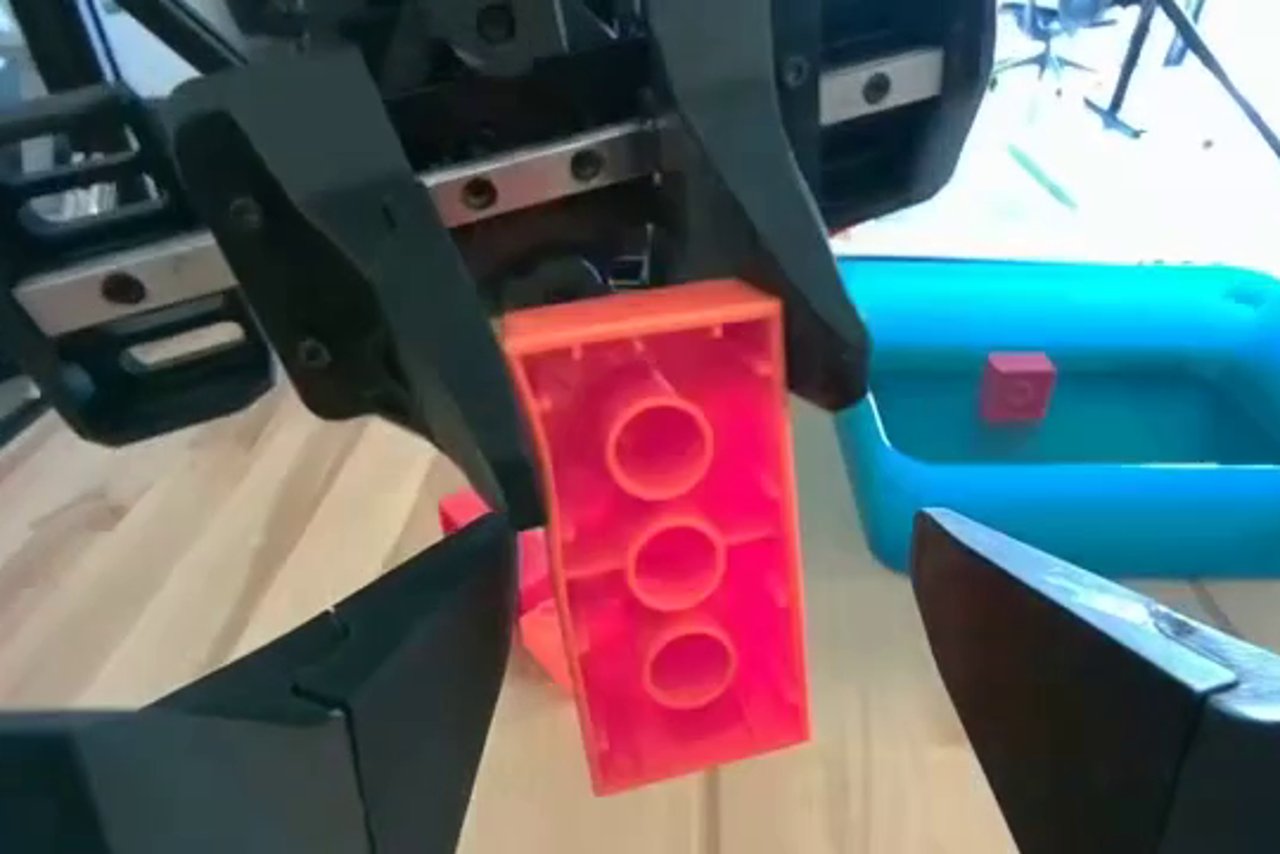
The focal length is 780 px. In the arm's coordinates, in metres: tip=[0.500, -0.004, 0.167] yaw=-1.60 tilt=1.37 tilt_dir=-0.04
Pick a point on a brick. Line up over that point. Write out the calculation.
Brick: pixel (664, 558)
Going straight down, the gripper lands at: (736, 553)
Error right in the picture ≈ -0.011 m
Error up in the picture ≈ -0.007 m
Picture right, in the arm's axes = (cos(yaw), sin(yaw)) = (cos(-1.60), sin(-1.60)) = (-0.029, -1.000)
Picture up, in the arm's axes = (-sin(yaw), cos(yaw)) = (1.000, -0.029)
Move = error right × picture right + error up × picture up = -0.011 × (-0.029, -1.000) + (-0.007) × (1.000, -0.029) = (-0.007, 0.011) m
New position = tip + move = (0.500, -0.004) + (-0.007, 0.011) = (0.493, 0.007) m
Distance to move = √((-0.007)² + 0.011²) = 0.013 m
Lined up to begin with (within 0.02 m)? 0.013 < 0.02, so yes
